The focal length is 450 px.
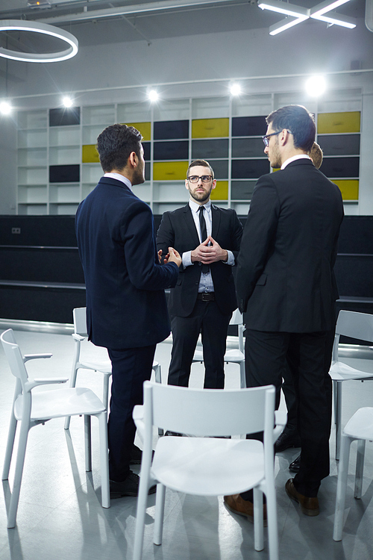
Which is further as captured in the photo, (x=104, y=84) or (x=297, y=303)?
(x=104, y=84)

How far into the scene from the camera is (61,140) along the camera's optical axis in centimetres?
873

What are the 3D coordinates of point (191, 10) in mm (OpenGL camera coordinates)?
(85, 4688, -7816)

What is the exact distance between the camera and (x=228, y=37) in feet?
25.5

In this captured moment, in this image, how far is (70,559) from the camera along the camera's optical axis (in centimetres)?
157

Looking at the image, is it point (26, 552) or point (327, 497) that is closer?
point (26, 552)

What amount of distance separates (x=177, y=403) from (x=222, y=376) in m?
1.32

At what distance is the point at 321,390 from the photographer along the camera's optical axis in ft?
6.00

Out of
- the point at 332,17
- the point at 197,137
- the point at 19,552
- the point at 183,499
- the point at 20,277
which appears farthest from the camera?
the point at 197,137

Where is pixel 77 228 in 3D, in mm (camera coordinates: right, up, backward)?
(-476, 227, -1967)

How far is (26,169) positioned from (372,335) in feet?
26.7

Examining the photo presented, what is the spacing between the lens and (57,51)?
891 centimetres

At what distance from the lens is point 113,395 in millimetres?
1957

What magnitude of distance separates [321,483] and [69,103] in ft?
25.0

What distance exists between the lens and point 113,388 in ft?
6.40

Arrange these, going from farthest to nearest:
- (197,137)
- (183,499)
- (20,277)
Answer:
(197,137)
(20,277)
(183,499)

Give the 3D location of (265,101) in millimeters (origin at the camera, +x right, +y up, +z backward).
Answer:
(1369, 3079, -7727)

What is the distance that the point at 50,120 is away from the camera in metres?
8.56

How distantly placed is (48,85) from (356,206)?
6260 millimetres

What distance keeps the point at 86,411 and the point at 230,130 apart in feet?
21.9

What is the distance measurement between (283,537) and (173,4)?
22.3ft

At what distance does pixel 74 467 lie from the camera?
88.8 inches

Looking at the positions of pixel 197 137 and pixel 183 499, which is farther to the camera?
pixel 197 137
